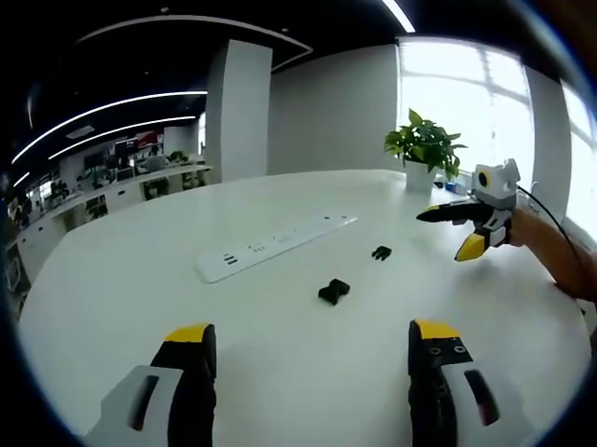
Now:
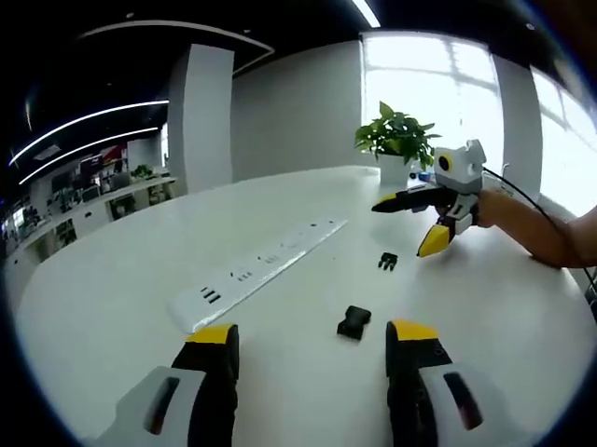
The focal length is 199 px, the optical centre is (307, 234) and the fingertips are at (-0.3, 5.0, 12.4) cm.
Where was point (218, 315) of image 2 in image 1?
[233, 273]
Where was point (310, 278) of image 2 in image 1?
[311, 257]
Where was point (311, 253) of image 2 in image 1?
[318, 239]
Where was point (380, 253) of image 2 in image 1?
[377, 246]
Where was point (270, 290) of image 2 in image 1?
[277, 260]
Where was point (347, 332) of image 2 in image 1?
[326, 296]
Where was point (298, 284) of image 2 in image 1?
[300, 259]
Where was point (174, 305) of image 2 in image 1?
[198, 262]
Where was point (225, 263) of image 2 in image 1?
[246, 239]
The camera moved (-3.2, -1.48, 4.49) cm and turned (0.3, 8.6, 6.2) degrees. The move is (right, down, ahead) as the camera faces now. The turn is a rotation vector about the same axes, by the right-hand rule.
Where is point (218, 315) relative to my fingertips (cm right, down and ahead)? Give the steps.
Match in image 1: (233, 273)
Lens distortion: too large to triangulate
Depth ≈ 14.9 cm
Right of the camera ≈ -7.7 cm
Down from the camera ≈ 7.0 cm
Offset = (right, down, depth) - fingertips = (-7.7, 7.0, 14.9) - (-0.3, 5.0, 12.4) = (-7.4, 2.0, 2.5) cm
Between the fingers? no
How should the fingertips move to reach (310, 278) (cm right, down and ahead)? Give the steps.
Match in image 1: (311, 257)
Lens distortion: small
With the camera's turn undone = (311, 257) rotated by (-0.3, -8.6, -6.2) degrees = (284, 259)
Disparity in x = 284 - 310 = -26 px
Pixels from centre = 284 - 307 = -23 px
Depth = (focal length × move right - pixels from centre × move ahead) / disparity = (199 × (-3.2) - (-23) × 4.49) / (-26) = (-636.8 - (-103.27)) / (-26) = -533.53 / (-26) = 20.5 cm
Right of the camera ≈ 0.2 cm
Down from the camera ≈ 4.7 cm
Offset = (right, down, depth) - fingertips = (0.2, 4.7, 20.5) - (-0.3, 5.0, 12.4) = (0.5, -0.3, 8.1) cm
Between the fingers? no
